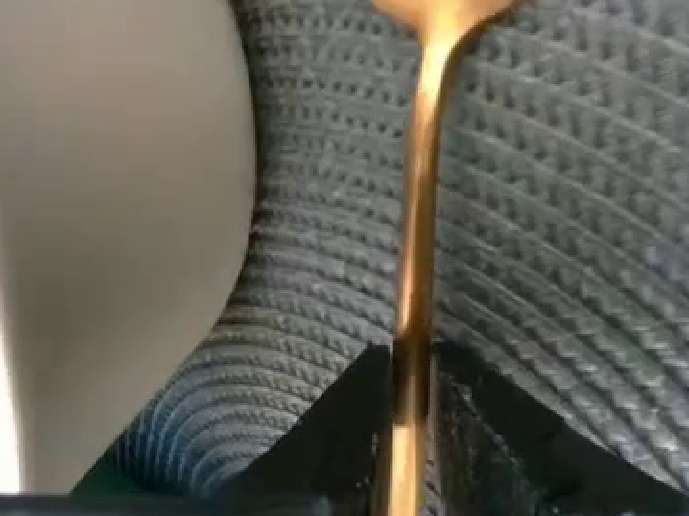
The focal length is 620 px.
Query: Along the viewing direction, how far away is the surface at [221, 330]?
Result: around 16.1 cm
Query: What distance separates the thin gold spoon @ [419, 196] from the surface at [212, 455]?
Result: around 11.3 cm
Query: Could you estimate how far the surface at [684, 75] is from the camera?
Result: around 8.1 cm
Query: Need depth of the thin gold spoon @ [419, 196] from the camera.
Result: around 10.6 cm
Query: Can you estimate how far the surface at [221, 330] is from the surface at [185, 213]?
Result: around 6.1 cm
